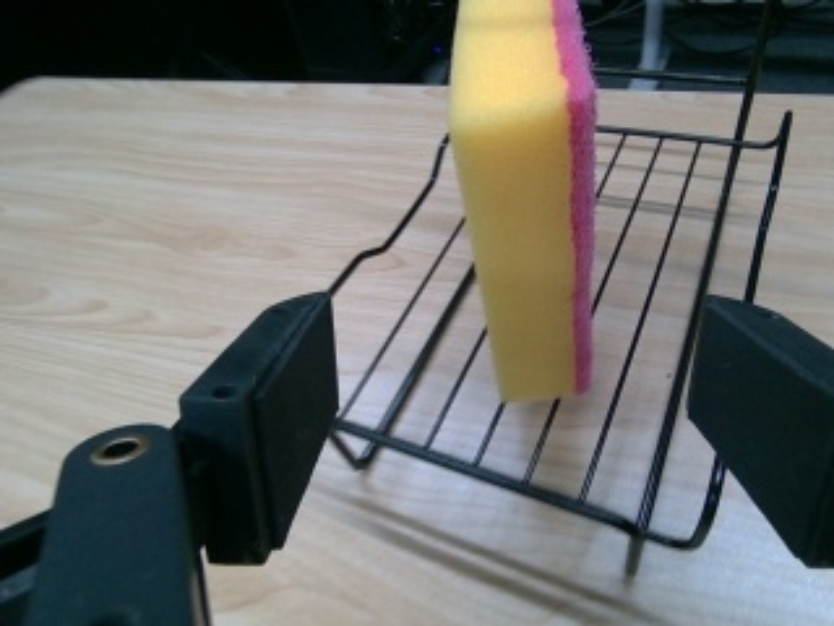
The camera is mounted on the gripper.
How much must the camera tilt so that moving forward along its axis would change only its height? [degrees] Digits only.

42

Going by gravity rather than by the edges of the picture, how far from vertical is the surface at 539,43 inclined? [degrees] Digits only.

90

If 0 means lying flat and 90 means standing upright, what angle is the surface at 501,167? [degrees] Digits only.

86

